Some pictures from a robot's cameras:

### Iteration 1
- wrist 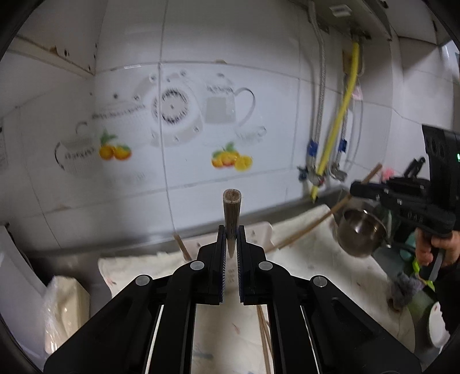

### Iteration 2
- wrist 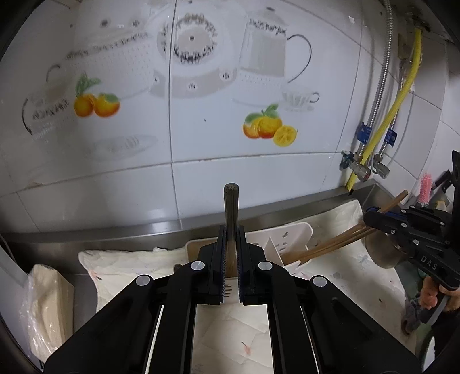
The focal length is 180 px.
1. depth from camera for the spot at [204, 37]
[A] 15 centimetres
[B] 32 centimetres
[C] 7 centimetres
[A]
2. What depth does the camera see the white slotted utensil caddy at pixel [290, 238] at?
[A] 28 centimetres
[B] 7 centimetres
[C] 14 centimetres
[A]
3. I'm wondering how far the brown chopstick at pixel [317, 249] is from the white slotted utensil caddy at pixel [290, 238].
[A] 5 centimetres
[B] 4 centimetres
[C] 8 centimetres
[A]
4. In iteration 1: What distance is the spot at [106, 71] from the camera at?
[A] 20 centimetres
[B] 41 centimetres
[A]
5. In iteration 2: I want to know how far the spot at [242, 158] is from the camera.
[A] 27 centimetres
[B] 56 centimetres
[A]
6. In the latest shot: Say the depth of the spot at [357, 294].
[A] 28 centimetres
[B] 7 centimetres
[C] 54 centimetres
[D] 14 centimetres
[A]
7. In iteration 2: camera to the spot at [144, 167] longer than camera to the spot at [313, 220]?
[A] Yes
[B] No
[B]
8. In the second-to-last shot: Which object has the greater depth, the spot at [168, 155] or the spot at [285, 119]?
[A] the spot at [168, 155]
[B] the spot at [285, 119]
[B]
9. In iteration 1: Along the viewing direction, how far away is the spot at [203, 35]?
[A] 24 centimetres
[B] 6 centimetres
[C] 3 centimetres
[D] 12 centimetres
[A]
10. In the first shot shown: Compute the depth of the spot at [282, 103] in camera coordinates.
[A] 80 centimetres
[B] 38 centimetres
[B]
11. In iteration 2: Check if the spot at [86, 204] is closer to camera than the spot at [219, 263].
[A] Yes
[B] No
[B]
